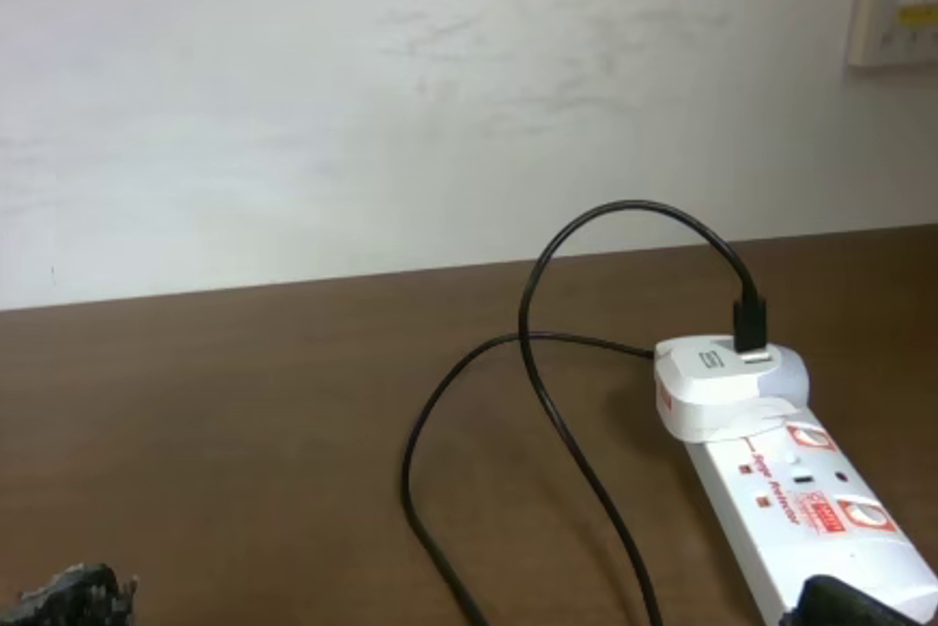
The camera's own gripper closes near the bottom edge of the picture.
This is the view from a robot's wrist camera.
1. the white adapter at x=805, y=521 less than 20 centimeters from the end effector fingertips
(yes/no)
no
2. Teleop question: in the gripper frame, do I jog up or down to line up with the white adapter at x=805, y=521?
down
